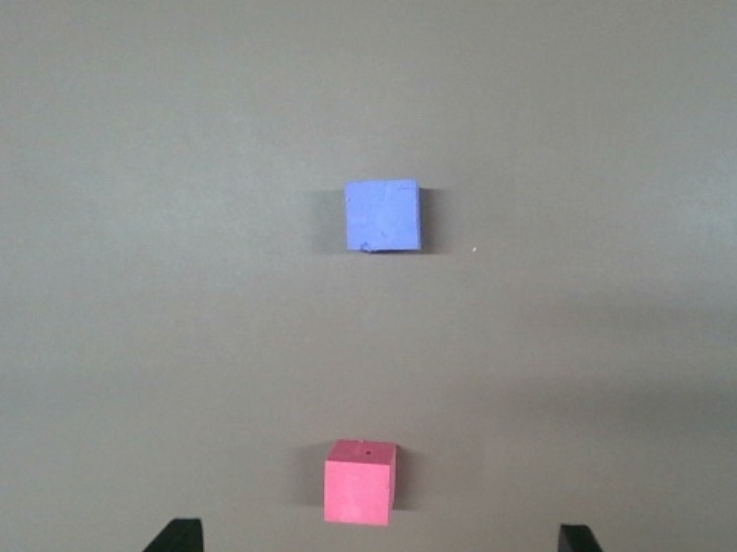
Width-wise, the pinkish-red cube at (360,467) comes in at 2.5 inches.
Width-wise, the purple-blue cube at (380,207) comes in at 2.5 inches.
The pinkish-red cube at (360,467) lies at a distance from the purple-blue cube at (380,207) of about 9.2 inches.
